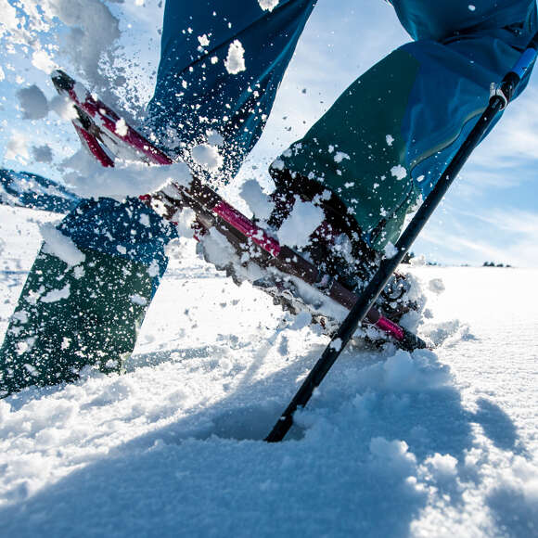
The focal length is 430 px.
Range to the snowshoe at pixel (233, 229), in millimetres?
approx. 538 millimeters
I need to know which is nearer the camera, the spot at (383, 189) or the spot at (404, 373).
the spot at (404, 373)
For this image, is the camera closer to the spot at (433, 135) or not, when compared with the spot at (179, 250)?
yes
what's the real distance the spot at (179, 250) to the snowshoe at pixel (233, 229)
[millimetres]
approx. 142 millimeters
